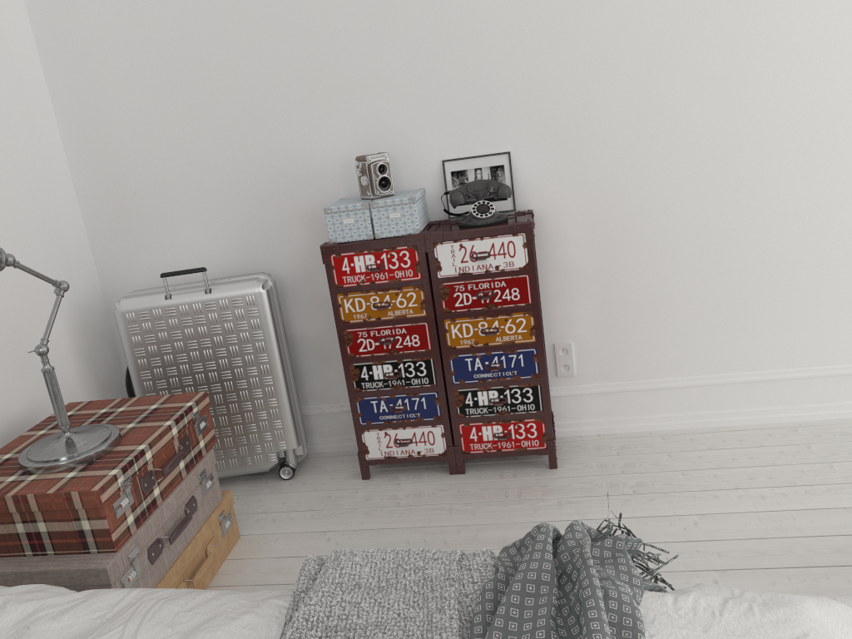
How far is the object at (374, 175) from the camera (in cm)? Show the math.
Opposite edges: (370, 154), (377, 198)
True size ≈ 16.2 cm
Size in pixels = √((377 - 370)² + (198 - 154)²) = 45 px
Focal length ≈ 740 px
Distance from the camera = focal length × true size / size in pixels = 740 × 16.2 / 45 = 266.4 cm
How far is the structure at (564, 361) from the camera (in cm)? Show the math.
Opposite edges: (563, 342), (566, 376)
True size ≈ 13.5 cm
Size in pixels = √((566 - 563)² + (376 - 342)²) = 34 px
Distance from the camera = focal length × true size / size in pixels = 740 × 13.5 / 34 = 293.8 cm
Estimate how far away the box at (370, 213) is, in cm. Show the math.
Opposite edges: (326, 222), (427, 209)
True size ≈ 37.4 cm
Size in pixels = √((427 - 326)² + (222 - 209)²) = 102 px
Distance from the camera = focal length × true size / size in pixels = 740 × 37.4 / 102 = 271.3 cm
